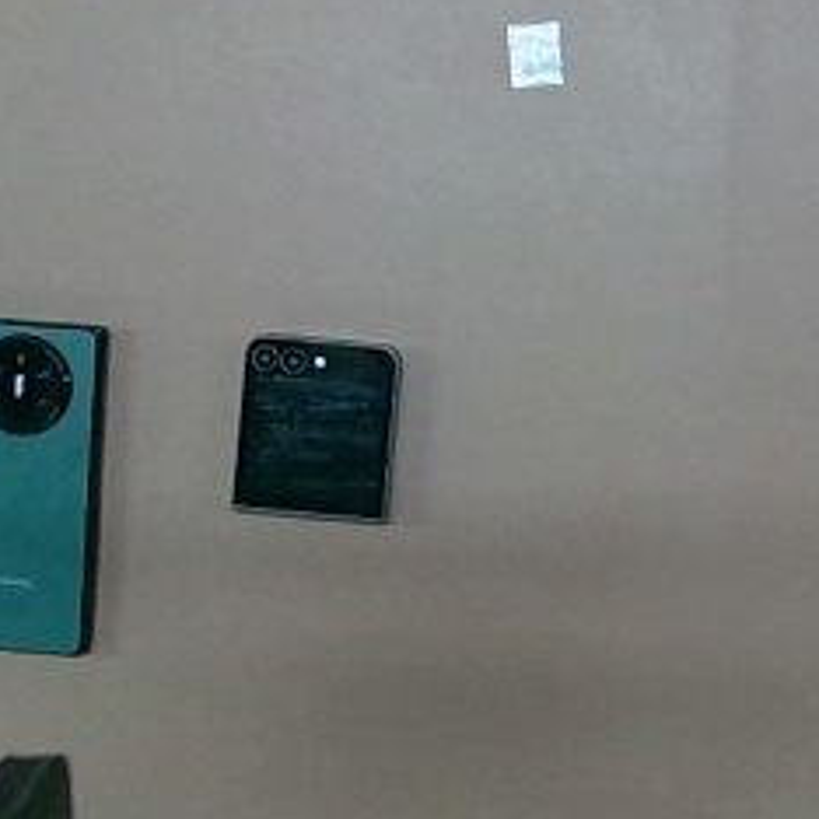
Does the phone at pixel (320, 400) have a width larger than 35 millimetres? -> Yes
